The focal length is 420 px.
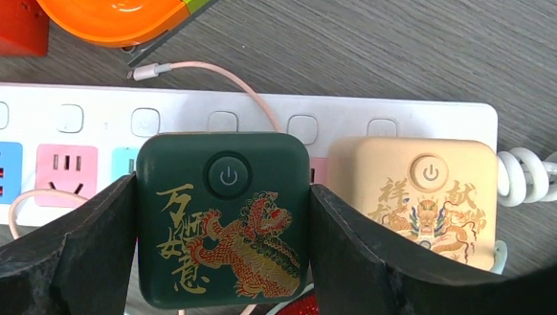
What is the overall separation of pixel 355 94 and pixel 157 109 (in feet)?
0.38

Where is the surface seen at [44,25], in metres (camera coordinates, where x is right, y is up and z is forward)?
(-0.140, 0.079, 0.231)

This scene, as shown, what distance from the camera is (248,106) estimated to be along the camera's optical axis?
219 millimetres

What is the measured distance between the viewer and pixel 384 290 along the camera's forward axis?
7.7 cm

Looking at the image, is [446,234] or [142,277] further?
[446,234]

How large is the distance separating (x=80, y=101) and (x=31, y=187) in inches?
2.13

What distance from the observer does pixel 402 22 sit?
0.25 metres

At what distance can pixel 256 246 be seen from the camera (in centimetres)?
13.4

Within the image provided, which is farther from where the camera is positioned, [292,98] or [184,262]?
[292,98]

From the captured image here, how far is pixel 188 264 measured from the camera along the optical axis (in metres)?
0.13

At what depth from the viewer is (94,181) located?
0.699 ft

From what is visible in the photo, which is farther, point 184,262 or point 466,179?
point 466,179

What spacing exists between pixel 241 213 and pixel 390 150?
0.07 m

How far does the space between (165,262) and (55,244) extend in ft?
0.15

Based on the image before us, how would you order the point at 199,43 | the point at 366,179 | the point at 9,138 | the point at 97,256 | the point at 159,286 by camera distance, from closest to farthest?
the point at 97,256
the point at 159,286
the point at 366,179
the point at 9,138
the point at 199,43

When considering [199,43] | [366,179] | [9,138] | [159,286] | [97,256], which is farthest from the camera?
[199,43]

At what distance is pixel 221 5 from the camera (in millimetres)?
246

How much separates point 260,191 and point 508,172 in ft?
0.54

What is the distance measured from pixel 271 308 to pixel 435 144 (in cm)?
12.9

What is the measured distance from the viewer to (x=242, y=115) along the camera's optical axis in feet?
0.72

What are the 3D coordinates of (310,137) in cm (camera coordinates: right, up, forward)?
(1.6, 1.1, 22.1)

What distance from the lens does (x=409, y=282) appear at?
0.07 meters

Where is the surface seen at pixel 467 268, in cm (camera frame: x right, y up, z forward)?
(3.4, -2.0, 7.9)
